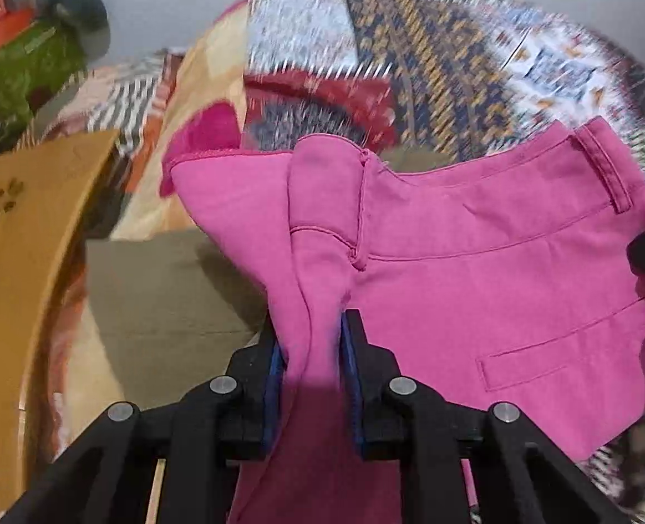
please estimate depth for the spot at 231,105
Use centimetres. It's 27.6 cm away.
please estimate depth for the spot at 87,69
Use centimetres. It's 96.4 cm away.
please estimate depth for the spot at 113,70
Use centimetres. It's 50.3 cm away.
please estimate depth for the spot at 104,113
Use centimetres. It's 42.3 cm away.
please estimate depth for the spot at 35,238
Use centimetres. It's 25.3 cm away.
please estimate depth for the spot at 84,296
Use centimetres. It's 25.8 cm away.
